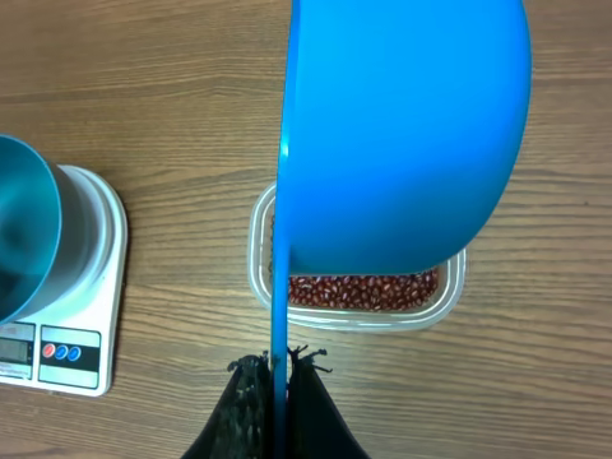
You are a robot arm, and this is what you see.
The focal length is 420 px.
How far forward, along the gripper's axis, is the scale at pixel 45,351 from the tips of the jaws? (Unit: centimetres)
24.1 centimetres
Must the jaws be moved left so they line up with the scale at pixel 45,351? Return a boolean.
true
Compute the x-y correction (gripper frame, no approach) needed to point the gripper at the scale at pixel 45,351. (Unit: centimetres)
left: 23.8 centimetres and down: 20.5 centimetres
